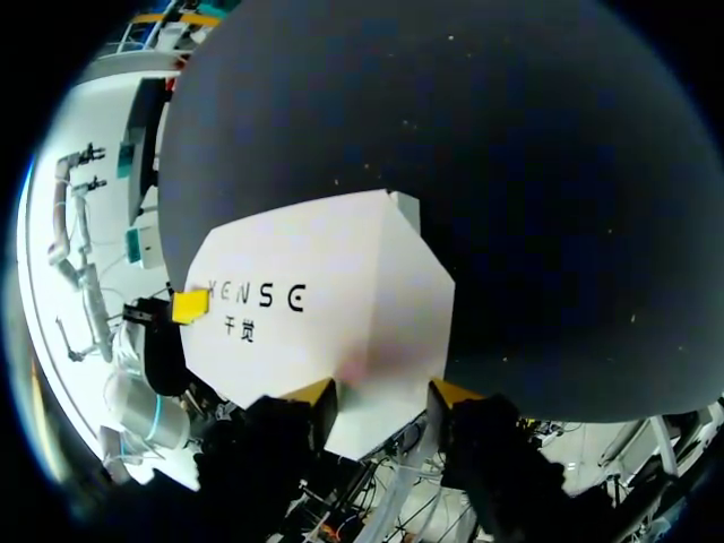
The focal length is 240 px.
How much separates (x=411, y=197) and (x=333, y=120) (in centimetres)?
9.4

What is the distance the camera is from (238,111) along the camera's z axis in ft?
0.612

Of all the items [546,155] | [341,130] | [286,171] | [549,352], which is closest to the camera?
[546,155]

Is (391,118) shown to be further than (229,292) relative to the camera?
No

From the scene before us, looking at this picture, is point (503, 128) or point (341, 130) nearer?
point (503, 128)

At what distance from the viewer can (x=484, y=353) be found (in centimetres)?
14.8

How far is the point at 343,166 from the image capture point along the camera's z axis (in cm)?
15.4

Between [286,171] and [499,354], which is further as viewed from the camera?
[286,171]

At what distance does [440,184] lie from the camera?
0.426ft

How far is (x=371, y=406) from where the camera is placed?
0.344 ft

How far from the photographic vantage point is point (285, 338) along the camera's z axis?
12.2 cm

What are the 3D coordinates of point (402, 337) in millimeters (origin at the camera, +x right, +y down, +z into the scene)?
(11, 22, 107)

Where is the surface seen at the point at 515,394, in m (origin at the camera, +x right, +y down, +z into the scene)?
(0.104, 0.079, 0.146)

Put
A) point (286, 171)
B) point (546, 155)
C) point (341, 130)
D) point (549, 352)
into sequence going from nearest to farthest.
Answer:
point (546, 155), point (549, 352), point (341, 130), point (286, 171)

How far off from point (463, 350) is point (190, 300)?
23.5 centimetres

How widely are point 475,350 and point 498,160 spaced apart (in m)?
0.124

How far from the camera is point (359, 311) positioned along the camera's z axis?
10.7cm

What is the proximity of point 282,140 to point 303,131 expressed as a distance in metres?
0.028

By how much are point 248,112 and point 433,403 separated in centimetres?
31.4

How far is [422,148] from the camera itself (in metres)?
0.127

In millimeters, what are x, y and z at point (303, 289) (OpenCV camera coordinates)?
(-39, 0, 120)

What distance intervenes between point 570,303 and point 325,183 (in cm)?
19.1

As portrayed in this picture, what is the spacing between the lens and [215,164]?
0.747ft
